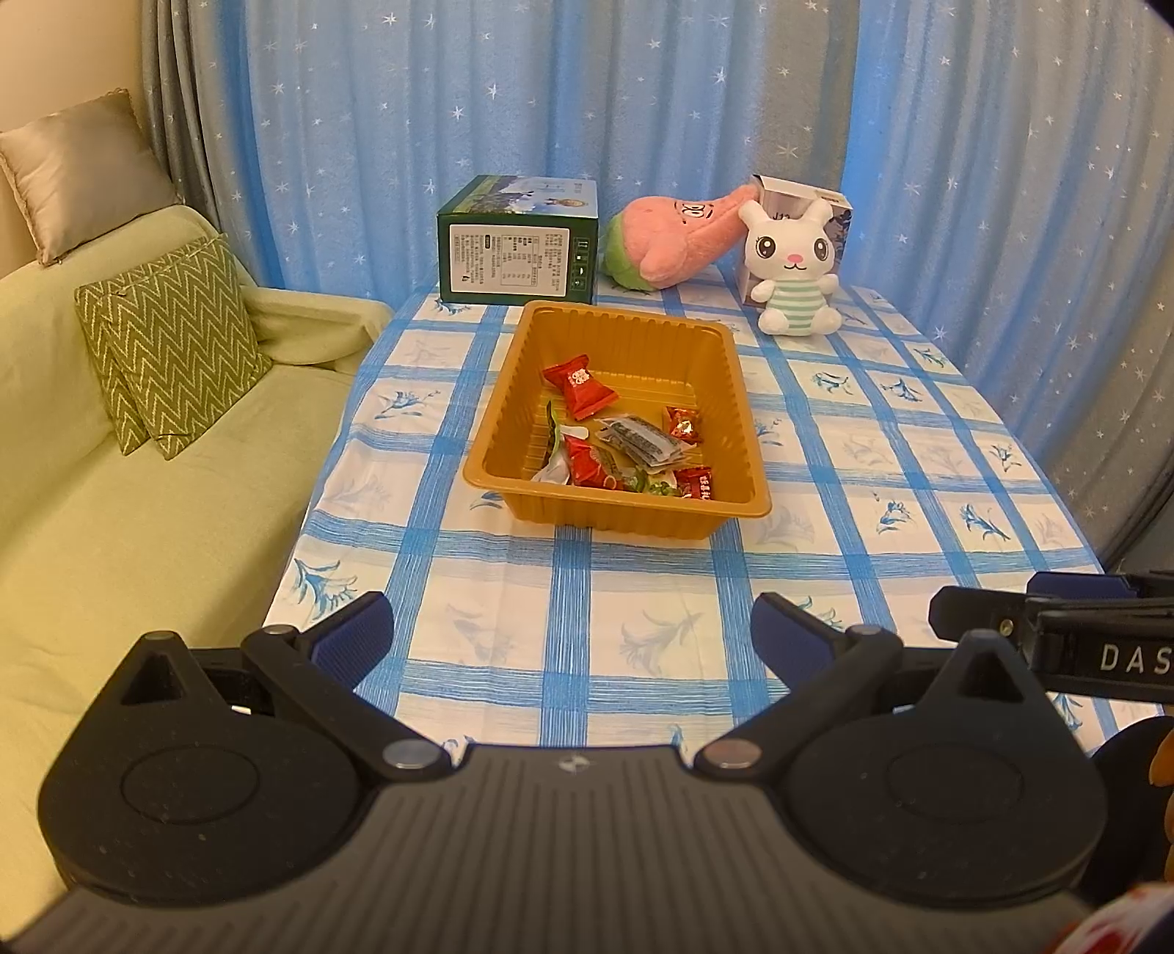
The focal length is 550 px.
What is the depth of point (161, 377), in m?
0.873
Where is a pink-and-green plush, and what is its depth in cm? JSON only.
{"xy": [658, 243], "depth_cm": 69.2}
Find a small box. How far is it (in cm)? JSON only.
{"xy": [515, 240], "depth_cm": 64.2}
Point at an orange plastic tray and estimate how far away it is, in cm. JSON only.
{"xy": [650, 359], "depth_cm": 56.8}
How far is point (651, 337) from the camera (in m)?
0.556
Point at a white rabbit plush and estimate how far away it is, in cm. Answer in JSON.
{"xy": [789, 253], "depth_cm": 62.6}
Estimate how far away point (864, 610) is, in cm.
37.1
